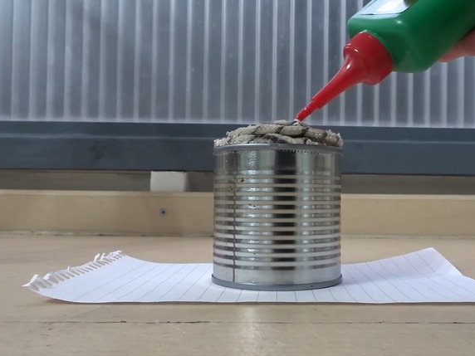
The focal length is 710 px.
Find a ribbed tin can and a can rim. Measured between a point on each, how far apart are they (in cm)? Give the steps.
Ribbed tin can: pixel (277, 217), depth ≈ 39.8 cm
Can rim: pixel (276, 148), depth ≈ 39.9 cm
Gap across the image ≈ 3.9 cm
Depth gap = 39.9 - 39.8 = 0.1 cm
Total distance = √(gap across the image² + depth gap²) = √(3.9² + 0.1²) = 3.9 cm
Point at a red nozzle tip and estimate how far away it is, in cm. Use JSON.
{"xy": [354, 70], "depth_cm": 42.6}
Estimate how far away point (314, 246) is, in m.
0.402
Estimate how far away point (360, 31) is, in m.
0.434
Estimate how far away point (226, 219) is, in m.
0.414
